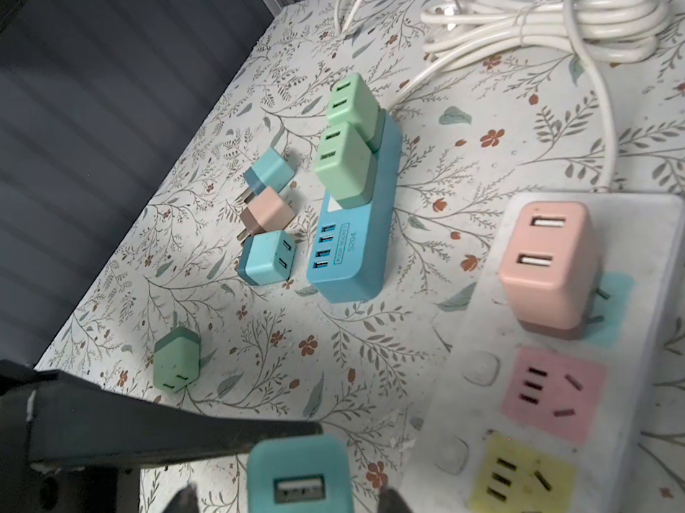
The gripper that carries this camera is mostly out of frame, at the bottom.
Horizontal alignment with the white power strip at (545, 487) requires moving which way, left or right?
[A] left
[B] right
B
How far left/right must the TCP travel to sit in line with the pink plug at (550, 270)?
[A] right 4.1 in
[B] left 4.1 in
A
how far left or right do the fingers have to go to be in line with the blue power strip at (347, 257)
[A] right 1.9 in
[B] left 1.9 in
A
How far ahead of the fingertips, in the direction they point, is the white power strip at (545, 487)?
[A] 1.3 in
[B] 2.0 in
B
